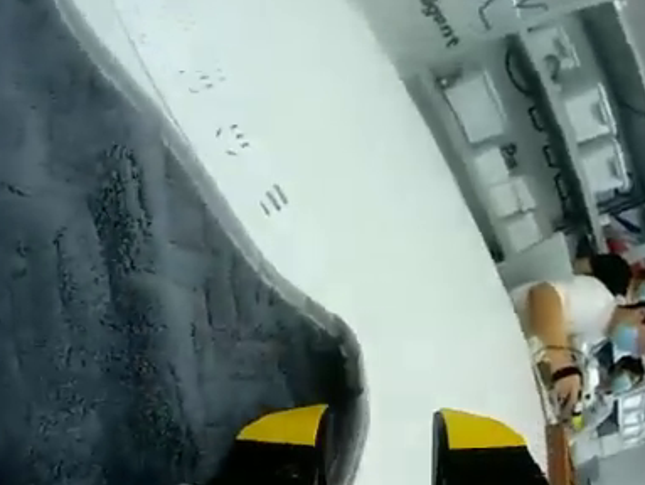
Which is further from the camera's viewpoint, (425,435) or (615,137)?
(615,137)

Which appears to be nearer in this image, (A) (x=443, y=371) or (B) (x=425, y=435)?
(B) (x=425, y=435)

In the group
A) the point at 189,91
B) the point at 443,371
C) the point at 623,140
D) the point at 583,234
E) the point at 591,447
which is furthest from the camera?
the point at 591,447

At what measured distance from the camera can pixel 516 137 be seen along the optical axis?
209.1cm

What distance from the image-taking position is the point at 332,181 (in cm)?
26.9

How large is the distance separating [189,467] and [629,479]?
5.652 m

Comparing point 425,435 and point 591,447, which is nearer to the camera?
point 425,435

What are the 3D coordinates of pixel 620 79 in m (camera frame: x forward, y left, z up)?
(1.409, -1.742, 1.015)

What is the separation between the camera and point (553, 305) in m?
0.972

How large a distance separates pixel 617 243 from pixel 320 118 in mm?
2877

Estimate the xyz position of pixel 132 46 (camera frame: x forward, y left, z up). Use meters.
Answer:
(0.143, 0.101, 0.098)

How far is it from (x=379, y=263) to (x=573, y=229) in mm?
2723

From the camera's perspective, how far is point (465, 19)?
1.816m

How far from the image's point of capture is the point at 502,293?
2.565 feet

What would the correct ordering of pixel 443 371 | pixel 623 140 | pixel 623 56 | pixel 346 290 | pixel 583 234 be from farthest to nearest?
pixel 583 234
pixel 623 140
pixel 623 56
pixel 443 371
pixel 346 290

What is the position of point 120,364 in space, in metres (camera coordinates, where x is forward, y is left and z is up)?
(0.083, 0.057, -0.033)

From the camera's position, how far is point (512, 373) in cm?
59.2

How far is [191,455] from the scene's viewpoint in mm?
87

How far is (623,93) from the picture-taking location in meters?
1.445

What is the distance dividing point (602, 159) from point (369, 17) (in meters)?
1.688

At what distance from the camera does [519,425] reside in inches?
19.90

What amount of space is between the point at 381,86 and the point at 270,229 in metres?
0.419

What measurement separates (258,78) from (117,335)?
203mm
